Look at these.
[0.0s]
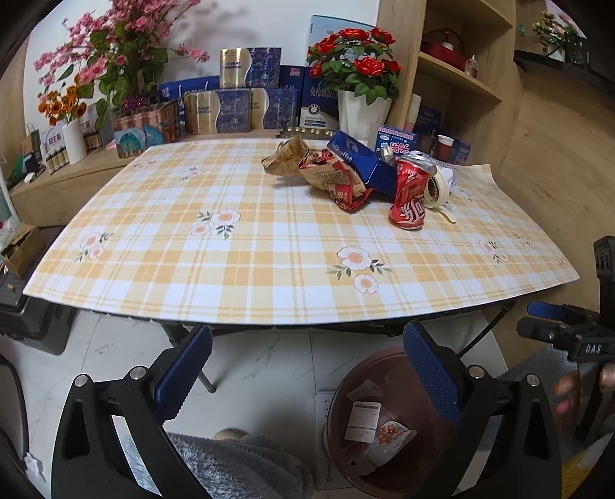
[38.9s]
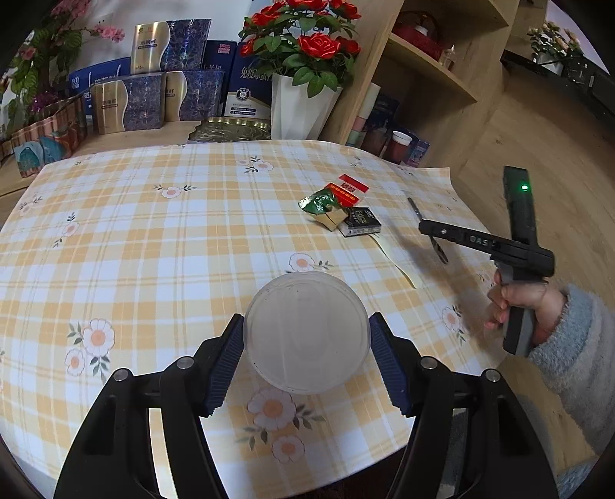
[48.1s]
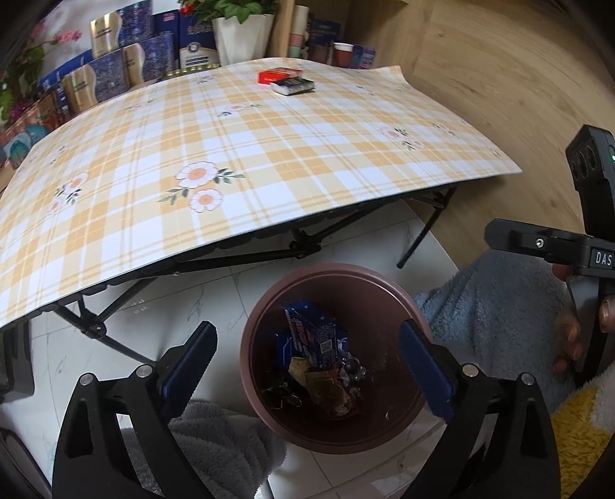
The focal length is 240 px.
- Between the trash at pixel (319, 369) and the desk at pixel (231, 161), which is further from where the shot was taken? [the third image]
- the trash
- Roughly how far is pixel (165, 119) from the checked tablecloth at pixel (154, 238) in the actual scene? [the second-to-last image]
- 540 mm
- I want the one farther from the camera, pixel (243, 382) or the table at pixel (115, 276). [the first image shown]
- pixel (243, 382)
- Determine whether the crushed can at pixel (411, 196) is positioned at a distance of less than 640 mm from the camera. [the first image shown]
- yes
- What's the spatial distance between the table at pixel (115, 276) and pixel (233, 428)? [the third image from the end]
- 513 mm
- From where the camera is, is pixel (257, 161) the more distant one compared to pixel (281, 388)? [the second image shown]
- yes
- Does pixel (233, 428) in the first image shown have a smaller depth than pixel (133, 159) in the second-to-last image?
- no
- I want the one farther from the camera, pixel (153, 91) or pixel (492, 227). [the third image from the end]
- pixel (153, 91)
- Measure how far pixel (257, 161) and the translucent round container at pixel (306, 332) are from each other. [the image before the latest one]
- 380 mm
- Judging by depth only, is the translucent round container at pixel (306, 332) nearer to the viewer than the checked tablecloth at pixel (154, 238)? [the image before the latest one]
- yes
